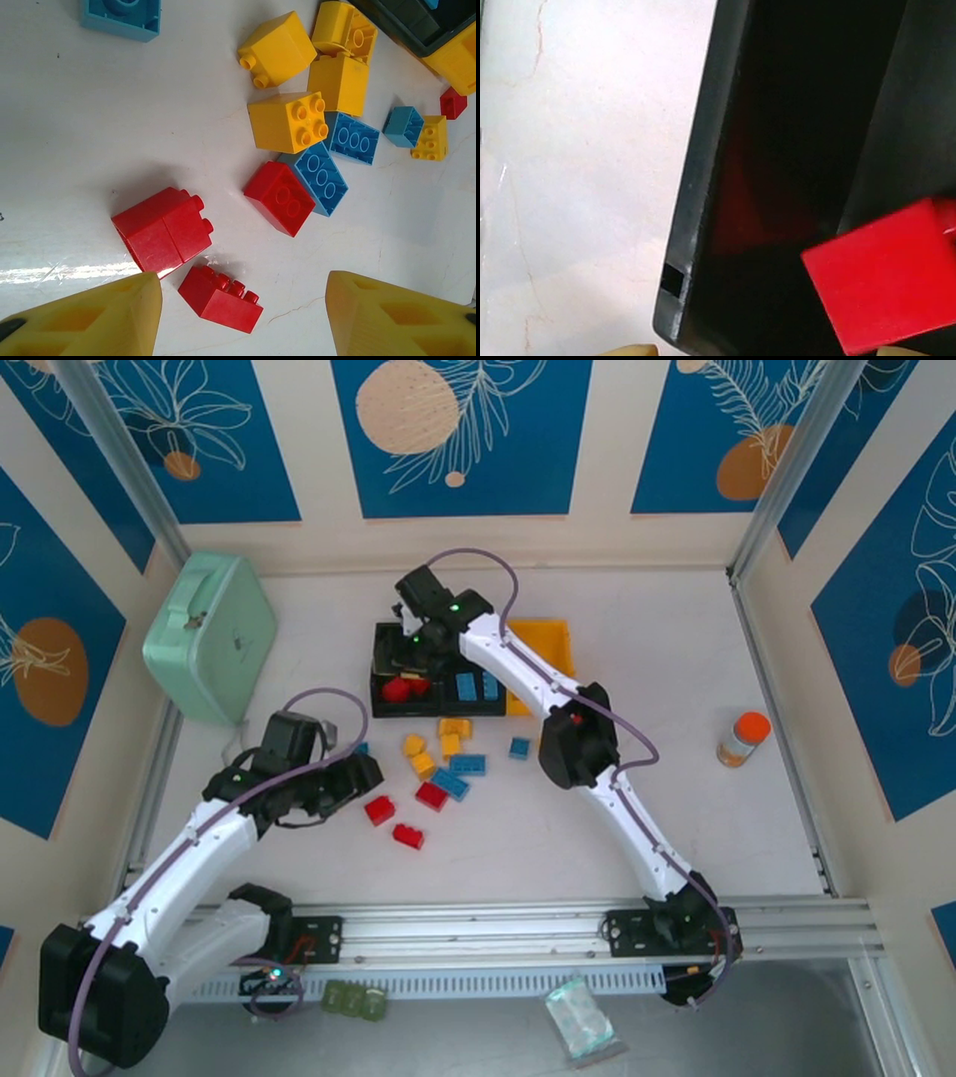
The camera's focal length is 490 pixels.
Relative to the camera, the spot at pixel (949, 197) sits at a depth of 14.6cm.
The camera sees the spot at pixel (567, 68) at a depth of 26.2cm.
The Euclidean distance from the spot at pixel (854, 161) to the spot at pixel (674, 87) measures 9.1cm.
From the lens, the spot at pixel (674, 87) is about 21.6cm away.
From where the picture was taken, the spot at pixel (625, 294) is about 25.5cm away.
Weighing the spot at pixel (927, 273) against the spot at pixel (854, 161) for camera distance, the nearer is the spot at pixel (927, 273).
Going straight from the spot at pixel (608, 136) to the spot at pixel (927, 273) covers 17.1cm.
